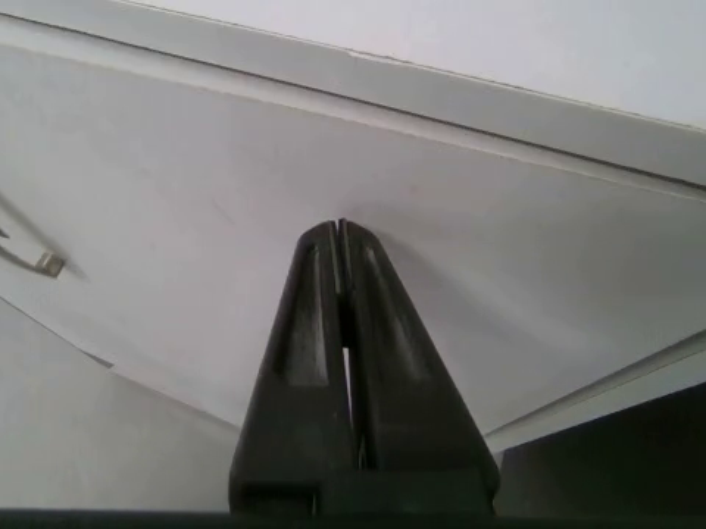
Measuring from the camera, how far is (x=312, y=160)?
0.120 meters

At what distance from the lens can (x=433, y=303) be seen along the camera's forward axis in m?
0.163

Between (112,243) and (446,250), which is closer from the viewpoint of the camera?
(446,250)

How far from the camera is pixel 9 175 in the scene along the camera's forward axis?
0.614 feet

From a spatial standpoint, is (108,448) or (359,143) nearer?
(359,143)

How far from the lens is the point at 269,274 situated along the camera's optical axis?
188 mm

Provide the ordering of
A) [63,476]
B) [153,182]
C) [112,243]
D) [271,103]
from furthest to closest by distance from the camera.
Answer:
[63,476] > [112,243] > [153,182] > [271,103]

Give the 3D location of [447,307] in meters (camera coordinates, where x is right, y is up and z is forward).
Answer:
(0.030, -0.014, 0.162)

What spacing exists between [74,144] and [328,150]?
93 millimetres

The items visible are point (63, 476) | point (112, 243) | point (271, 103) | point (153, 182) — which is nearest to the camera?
point (271, 103)

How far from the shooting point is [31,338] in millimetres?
947

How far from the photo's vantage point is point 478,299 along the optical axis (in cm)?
15.0

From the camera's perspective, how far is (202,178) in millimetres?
143

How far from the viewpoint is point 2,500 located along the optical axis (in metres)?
0.798

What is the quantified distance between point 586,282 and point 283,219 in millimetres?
84

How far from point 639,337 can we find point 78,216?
0.690 feet

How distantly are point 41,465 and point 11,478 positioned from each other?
61 millimetres

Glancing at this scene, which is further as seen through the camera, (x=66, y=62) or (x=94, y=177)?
(x=94, y=177)

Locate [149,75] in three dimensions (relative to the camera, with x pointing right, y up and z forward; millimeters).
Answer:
(-49, 46, 112)

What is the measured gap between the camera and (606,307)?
0.134 metres

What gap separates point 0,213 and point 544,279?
251 mm

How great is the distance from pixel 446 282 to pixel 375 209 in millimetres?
36

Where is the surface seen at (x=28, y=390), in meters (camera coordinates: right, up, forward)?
(-0.651, -0.253, 0.906)
